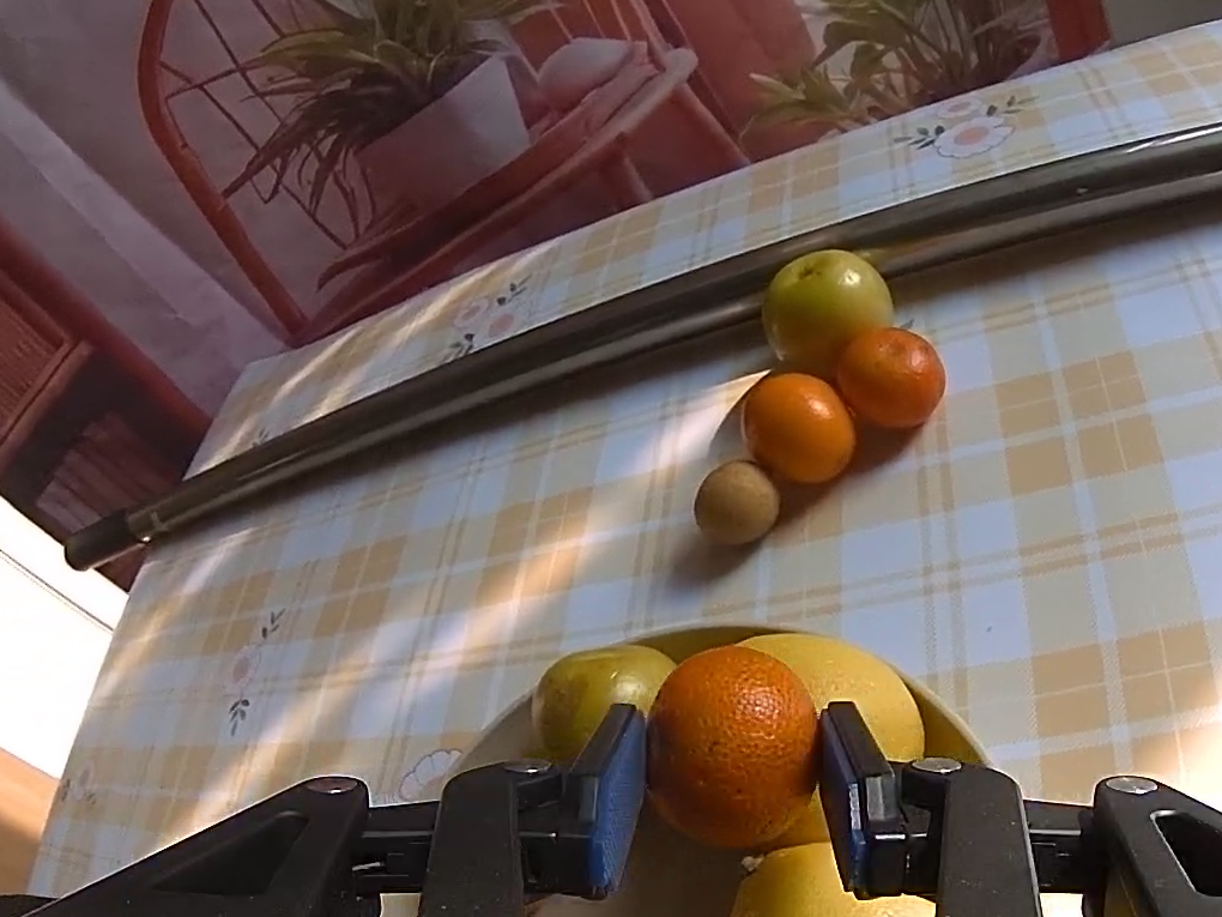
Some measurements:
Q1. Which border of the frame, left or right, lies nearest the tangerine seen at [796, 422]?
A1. Right

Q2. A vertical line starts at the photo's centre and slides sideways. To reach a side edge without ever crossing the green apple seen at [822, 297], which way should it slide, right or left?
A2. Left

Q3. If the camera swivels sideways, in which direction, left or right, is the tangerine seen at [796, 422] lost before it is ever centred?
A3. Left

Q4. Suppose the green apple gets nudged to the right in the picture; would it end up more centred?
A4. No

